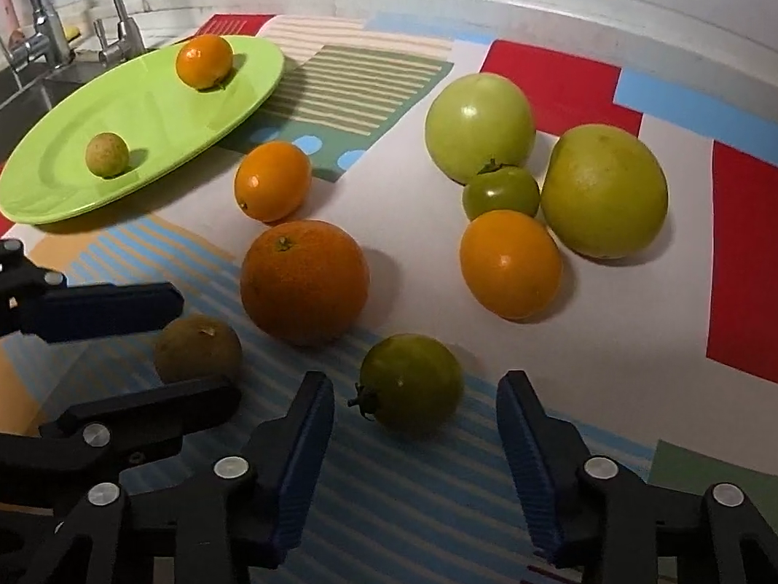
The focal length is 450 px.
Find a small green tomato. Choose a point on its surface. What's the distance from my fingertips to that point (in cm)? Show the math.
Where the fingertips would meet: pixel (418, 385), depth ~ 12.9 cm
Small green tomato: pixel (408, 391), depth ~ 11.1 cm
Forward = object depth - fingertip depth = 11.1 - 12.9 = -1.8 cm
Right of the fingertips ~ -0.3 cm
Down from the fingertips ~ -0.3 cm
Distance = sqrt(forward**2 + right**2 + down**2) = sqrt((-1.8)**2 + (-0.3)**2 + (-0.3)**2) = 1.8 cm
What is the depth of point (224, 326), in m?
0.130
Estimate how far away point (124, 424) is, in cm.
9.1
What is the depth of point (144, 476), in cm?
11.2
